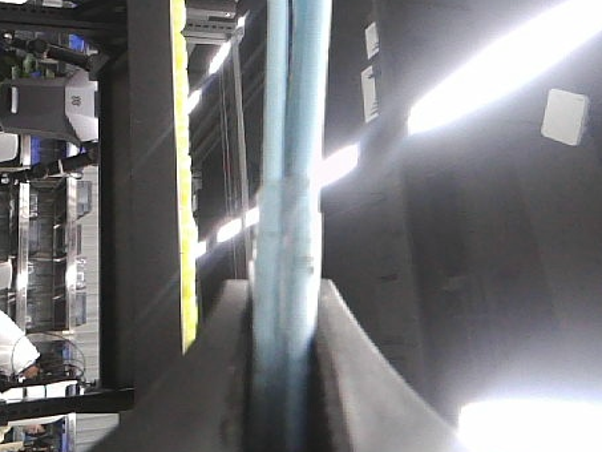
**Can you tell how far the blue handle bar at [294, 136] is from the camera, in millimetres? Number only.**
102

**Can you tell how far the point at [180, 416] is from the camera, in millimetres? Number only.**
76

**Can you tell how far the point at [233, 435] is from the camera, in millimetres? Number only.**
74

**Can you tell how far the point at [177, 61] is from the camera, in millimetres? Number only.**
1516

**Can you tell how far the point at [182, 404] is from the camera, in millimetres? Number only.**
79

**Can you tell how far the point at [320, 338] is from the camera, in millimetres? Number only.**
97

